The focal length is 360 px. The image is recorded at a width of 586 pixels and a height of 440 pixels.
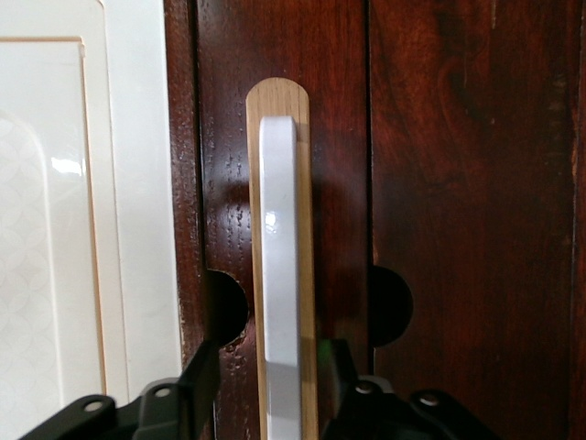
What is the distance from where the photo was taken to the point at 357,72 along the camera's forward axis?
0.164 m

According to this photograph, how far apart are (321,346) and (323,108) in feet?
0.376

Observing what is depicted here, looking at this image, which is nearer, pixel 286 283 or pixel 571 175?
pixel 286 283

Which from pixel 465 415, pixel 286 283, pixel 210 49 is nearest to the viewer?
pixel 465 415

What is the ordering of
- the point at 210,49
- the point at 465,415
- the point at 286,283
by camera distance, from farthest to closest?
1. the point at 210,49
2. the point at 286,283
3. the point at 465,415

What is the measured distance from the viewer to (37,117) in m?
0.170

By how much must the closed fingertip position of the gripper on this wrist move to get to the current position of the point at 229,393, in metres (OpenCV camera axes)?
(-0.022, 0.035, 0.019)

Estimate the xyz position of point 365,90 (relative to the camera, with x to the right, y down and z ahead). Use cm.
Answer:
(3.3, -6.3, 16.5)

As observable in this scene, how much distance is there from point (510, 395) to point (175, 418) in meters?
0.166

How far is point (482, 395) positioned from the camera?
177mm

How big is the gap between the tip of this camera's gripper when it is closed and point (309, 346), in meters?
0.020

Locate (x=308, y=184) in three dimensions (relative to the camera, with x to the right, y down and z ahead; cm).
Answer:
(0.6, -1.8, 16.4)

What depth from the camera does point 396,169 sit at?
16.7 centimetres

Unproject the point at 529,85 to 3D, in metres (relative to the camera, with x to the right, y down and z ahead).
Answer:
(0.108, -0.064, 0.162)

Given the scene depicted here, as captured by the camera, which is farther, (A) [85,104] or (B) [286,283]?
(A) [85,104]

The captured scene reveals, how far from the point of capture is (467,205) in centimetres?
16.8

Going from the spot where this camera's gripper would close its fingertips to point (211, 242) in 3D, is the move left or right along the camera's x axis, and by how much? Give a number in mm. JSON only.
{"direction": "left", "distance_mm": 29}

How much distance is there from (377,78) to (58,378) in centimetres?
22.0

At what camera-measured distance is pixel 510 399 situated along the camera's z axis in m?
0.177

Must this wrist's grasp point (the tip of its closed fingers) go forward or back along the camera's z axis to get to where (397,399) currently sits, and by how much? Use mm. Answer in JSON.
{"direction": "back", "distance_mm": 50}

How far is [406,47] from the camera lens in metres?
0.162

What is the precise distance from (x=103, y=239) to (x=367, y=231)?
0.427 feet

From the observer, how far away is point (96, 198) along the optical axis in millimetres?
174

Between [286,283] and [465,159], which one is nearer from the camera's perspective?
[286,283]

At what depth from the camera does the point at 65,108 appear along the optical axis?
170 millimetres

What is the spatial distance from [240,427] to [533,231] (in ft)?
0.579

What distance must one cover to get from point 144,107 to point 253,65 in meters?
0.056
